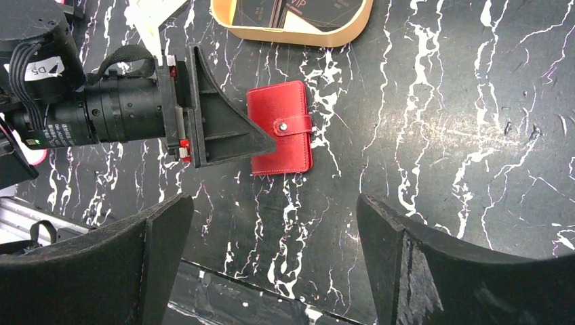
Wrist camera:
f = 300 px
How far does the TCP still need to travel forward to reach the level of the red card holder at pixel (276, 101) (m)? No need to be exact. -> 0.20
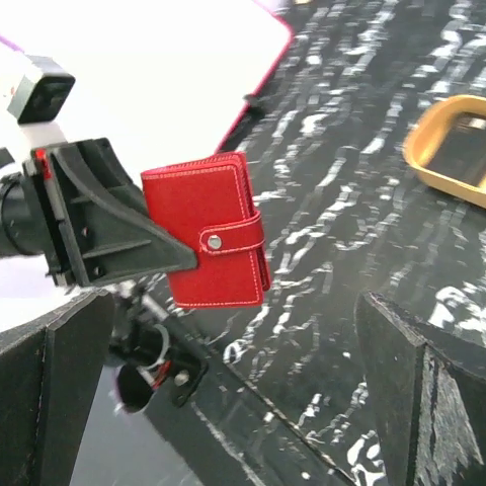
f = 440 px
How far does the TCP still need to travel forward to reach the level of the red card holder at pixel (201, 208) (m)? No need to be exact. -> 0.13
